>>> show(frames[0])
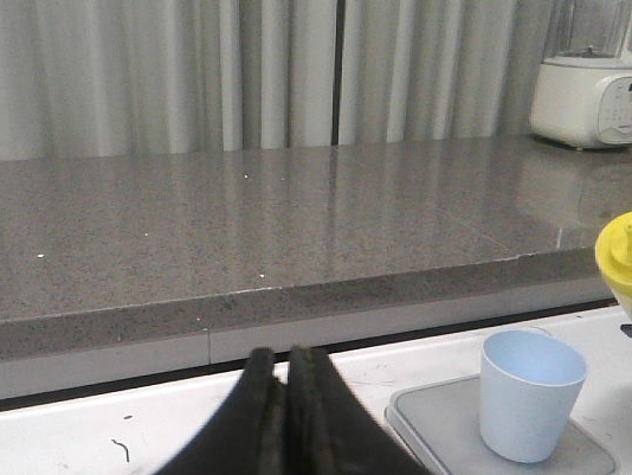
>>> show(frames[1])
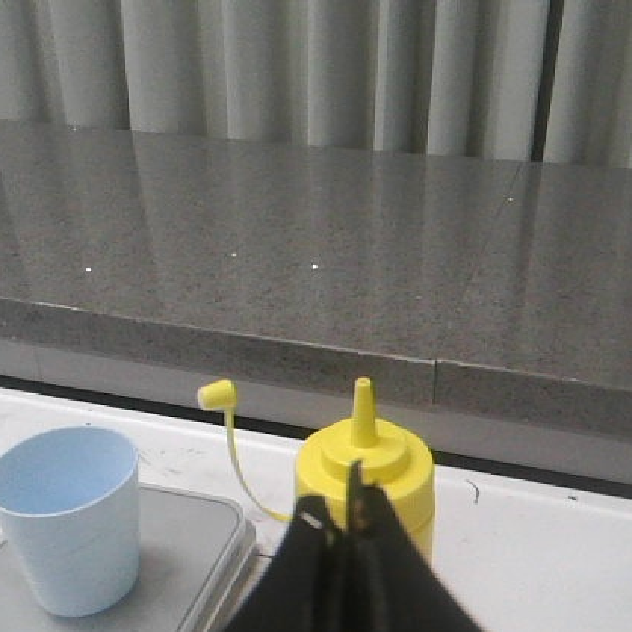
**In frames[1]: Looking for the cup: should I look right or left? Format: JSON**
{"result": "left"}

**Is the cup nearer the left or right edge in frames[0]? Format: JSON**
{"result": "right"}

